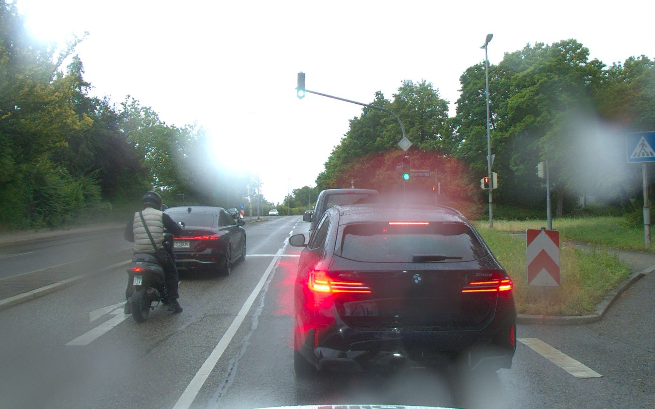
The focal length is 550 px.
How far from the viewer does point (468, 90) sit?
50.6 metres

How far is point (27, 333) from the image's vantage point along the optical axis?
6.64 meters

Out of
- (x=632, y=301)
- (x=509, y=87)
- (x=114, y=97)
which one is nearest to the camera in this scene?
(x=632, y=301)

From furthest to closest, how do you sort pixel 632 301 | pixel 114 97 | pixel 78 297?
pixel 114 97 → pixel 78 297 → pixel 632 301

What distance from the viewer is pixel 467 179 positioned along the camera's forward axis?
162ft

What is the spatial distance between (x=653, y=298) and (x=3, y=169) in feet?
86.5

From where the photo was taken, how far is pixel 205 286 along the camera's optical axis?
10640mm

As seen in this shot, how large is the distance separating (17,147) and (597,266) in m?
26.9

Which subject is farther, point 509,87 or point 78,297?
point 509,87

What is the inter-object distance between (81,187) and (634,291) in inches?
1271

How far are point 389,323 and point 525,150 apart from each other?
4339 cm

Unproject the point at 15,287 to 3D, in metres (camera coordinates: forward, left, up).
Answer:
(9.34, 5.38, -1.39)

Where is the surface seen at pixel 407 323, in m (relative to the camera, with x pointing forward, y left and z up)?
(4.14, -0.56, -0.88)

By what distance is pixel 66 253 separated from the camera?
58.9 ft

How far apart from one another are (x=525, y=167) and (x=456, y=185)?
7314 millimetres

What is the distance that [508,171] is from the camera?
4986 centimetres

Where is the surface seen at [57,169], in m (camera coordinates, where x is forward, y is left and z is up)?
(36.08, 18.07, 1.99)

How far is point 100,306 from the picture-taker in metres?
8.31

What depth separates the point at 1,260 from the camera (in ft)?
51.3

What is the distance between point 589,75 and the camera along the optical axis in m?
42.4

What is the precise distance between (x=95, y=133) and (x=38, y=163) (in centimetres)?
614

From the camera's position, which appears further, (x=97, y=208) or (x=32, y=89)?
(x=97, y=208)

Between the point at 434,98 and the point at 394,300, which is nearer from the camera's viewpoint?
the point at 394,300
